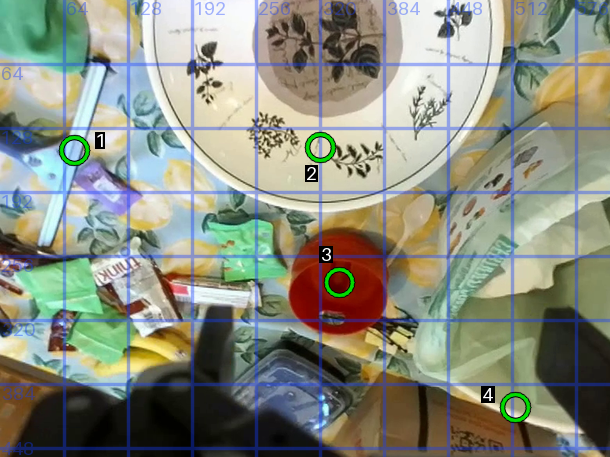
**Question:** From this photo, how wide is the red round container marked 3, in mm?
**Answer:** About 120 millimetres.

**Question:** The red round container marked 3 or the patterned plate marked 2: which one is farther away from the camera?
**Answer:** Farther: the red round container

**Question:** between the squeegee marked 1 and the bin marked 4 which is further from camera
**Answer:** That's the squeegee.

